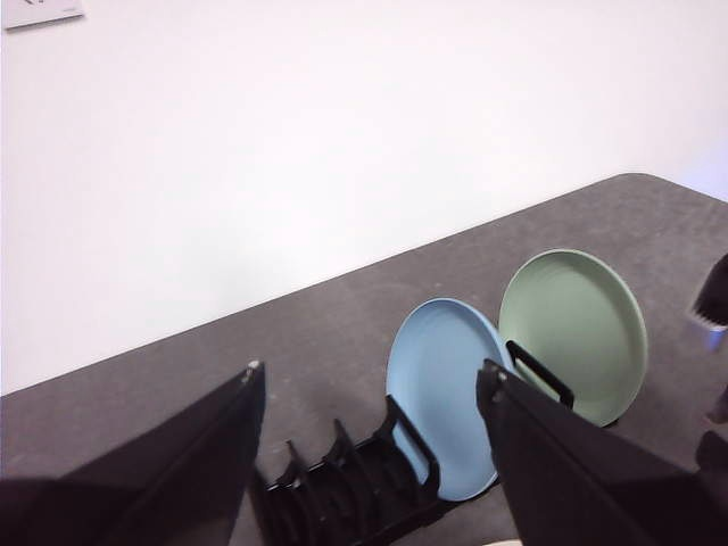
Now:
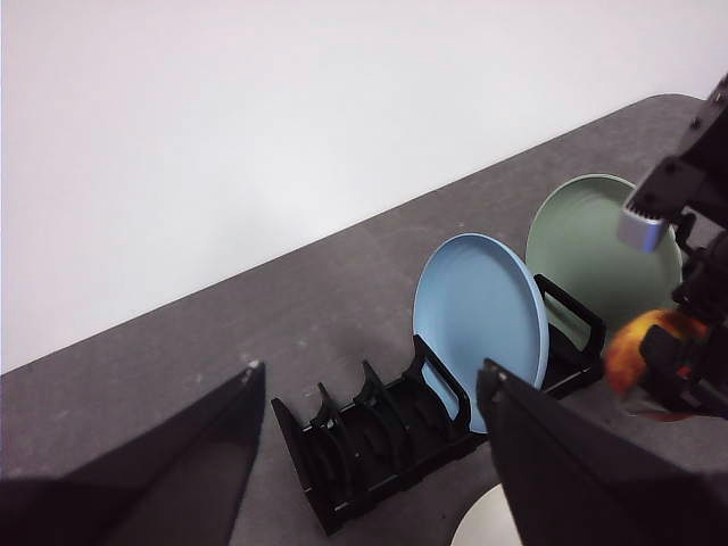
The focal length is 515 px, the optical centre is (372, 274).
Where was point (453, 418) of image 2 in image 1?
[422, 482]
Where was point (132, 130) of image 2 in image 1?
[121, 175]
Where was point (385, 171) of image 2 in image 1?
[366, 228]
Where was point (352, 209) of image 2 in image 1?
[332, 263]
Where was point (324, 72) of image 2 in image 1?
[314, 132]
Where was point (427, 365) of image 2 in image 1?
[398, 427]
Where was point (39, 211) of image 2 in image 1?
[17, 247]
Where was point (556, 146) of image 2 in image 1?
[531, 215]
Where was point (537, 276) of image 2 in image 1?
[509, 343]
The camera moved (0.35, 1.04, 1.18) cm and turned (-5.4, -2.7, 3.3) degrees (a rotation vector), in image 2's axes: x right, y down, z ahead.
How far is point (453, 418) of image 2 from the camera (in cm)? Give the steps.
Same point in image 1: (422, 482)
Lens distortion: small
Without the rotation = (422, 482) rotated by (5.4, 2.7, -3.3) degrees = (455, 425)
Shift in y = 425 − 418 = 7 px, too small to triangulate
Depth ≈ 55.0 cm
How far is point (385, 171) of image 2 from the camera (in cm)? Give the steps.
Same point in image 1: (366, 228)
Lens distortion: small
Without the rotation = (366, 228) rotated by (5.4, 2.7, -3.3) degrees = (386, 178)
Shift in y = 178 − 171 = 7 px, too small to triangulate
Depth ≈ 91.6 cm
